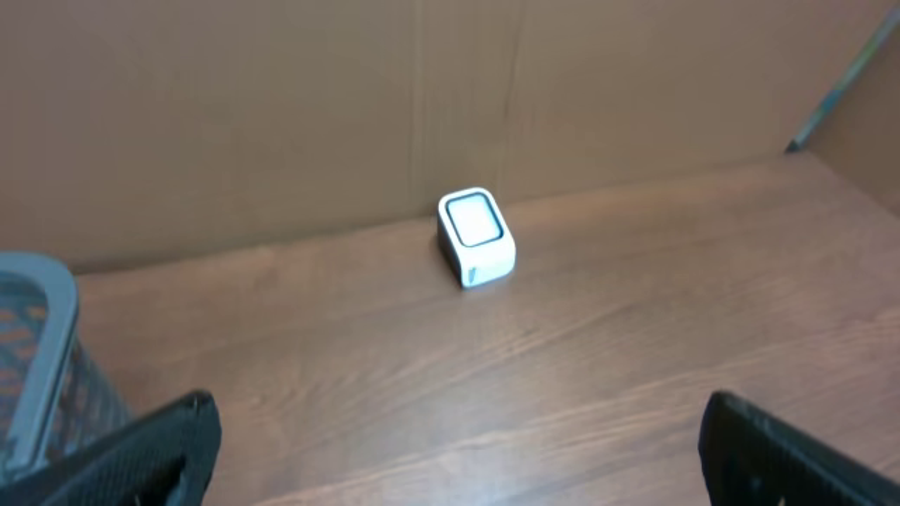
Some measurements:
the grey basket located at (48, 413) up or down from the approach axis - down
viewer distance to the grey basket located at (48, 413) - 26.5 cm
